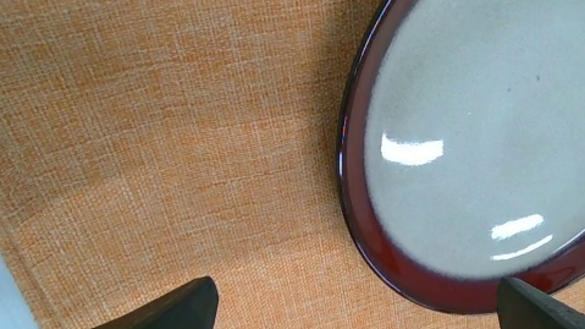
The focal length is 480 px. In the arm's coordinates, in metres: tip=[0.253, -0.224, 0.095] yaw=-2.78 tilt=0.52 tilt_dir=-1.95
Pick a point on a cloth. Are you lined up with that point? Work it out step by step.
Cloth: pixel (156, 75)
Where the gripper would land: (294, 192)
Gap right in the picture ~ -0.047 m
Gap up in the picture ~ 0.054 m
Picture right, in the arm's axes = (cos(yaw), sin(yaw)) = (cos(-2.78), sin(-2.78)) = (-0.935, -0.354)
Picture up, in the arm's axes = (-sin(yaw), cos(yaw)) = (0.354, -0.935)
Move = gap right * picture right + gap up * picture up = -0.047 * (-0.935, -0.354) + 0.054 * (0.354, -0.935) = (0.063, -0.034) m
Goal = tip + move = (0.253, -0.224) + (0.063, -0.034) = (0.316, -0.258) m
Length of the move = sqrt(0.063**2 + (-0.034)**2) = 0.072 m
Lined up (within 0.02 m)? 0.072 >= 0.02, so no
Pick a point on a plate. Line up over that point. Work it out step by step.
Plate: pixel (531, 87)
Where the gripper would land: (294, 192)
Gap right in the picture ~ 0.111 m
Gap up in the picture ~ 0.039 m
Picture right, in the arm's axes = (cos(yaw), sin(yaw)) = (cos(-2.78), sin(-2.78)) = (-0.935, -0.354)
Picture up, in the arm's axes = (-sin(yaw), cos(yaw)) = (0.354, -0.935)
Move = gap right * picture right + gap up * picture up = 0.111 * (-0.935, -0.354) + 0.039 * (0.354, -0.935) = (-0.090, -0.076) m
Goal = tip + move = (0.253, -0.224) + (-0.090, -0.076) = (0.163, -0.300) m
Length of the move = sqrt((-0.090)**2 + (-0.076)**2) = 0.118 m
Lined up before moving (within 0.02 m)? 0.118 >= 0.02, so no
